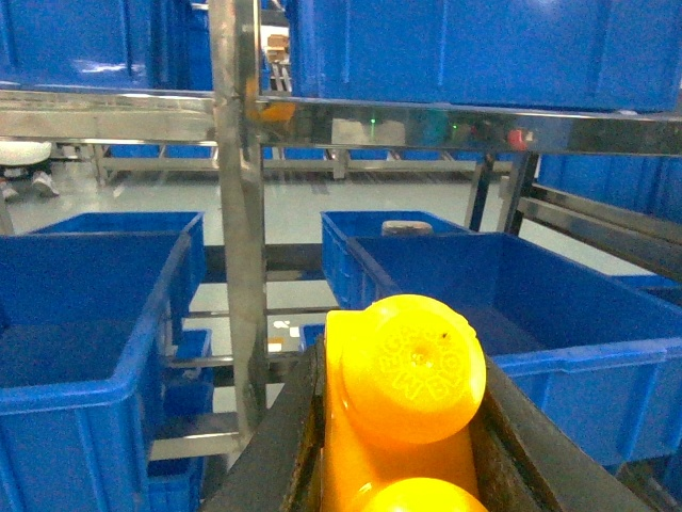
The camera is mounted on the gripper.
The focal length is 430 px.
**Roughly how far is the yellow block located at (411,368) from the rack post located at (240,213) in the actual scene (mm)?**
388 mm

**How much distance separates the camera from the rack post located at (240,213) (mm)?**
431 mm

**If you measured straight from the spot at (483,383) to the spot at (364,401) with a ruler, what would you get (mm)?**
21 mm

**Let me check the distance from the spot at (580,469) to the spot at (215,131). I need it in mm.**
406 mm

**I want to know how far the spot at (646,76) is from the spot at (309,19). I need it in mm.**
396 mm

